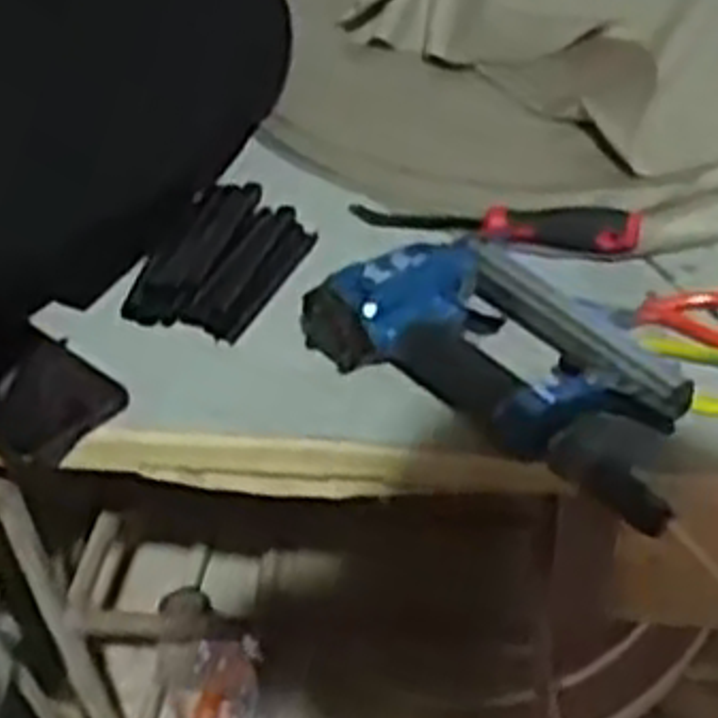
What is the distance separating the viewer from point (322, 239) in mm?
975

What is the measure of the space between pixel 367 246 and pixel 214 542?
0.483 metres

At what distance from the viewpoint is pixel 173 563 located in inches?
55.14

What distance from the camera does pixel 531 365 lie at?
82.9 centimetres

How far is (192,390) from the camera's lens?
2.835 feet

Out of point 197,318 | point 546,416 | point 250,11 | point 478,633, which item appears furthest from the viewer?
point 250,11

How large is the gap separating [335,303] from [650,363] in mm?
186

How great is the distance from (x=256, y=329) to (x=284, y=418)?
0.335ft

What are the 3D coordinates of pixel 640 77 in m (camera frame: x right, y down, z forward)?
(0.210, -0.210, 1.028)

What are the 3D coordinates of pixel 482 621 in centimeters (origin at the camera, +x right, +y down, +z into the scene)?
(9.0, 19.0, 102.0)

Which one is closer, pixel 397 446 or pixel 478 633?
pixel 397 446

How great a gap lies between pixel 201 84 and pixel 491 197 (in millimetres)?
359

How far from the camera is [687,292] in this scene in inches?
33.88

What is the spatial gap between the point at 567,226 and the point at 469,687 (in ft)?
1.295

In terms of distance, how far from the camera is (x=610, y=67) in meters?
1.029

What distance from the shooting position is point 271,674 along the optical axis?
3.728ft

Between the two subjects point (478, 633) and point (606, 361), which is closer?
point (606, 361)

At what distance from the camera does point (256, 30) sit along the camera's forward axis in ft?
3.876

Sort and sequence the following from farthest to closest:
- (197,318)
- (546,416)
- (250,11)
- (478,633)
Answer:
(250,11) > (478,633) > (197,318) > (546,416)

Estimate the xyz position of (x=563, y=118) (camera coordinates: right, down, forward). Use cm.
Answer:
(14.7, -17.4, 100.0)

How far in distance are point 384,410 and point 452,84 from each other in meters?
0.337

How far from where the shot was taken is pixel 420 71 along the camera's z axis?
1.076m
